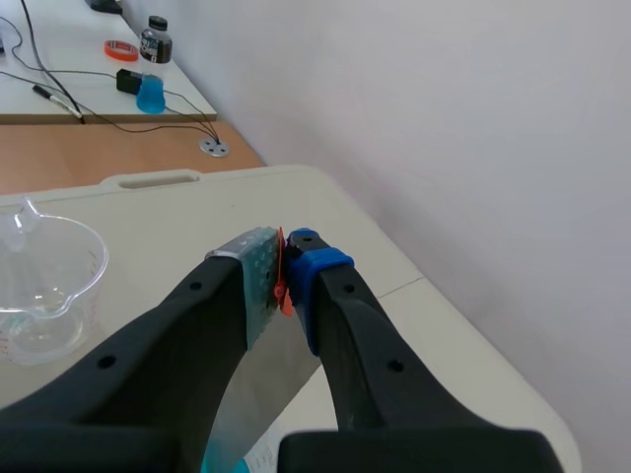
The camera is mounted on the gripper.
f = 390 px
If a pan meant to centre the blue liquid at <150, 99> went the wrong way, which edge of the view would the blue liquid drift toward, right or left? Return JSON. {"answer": "left"}
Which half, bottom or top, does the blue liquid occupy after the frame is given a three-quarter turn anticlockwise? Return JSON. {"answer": "top"}
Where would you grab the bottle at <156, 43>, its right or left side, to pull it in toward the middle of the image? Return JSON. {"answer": "right"}
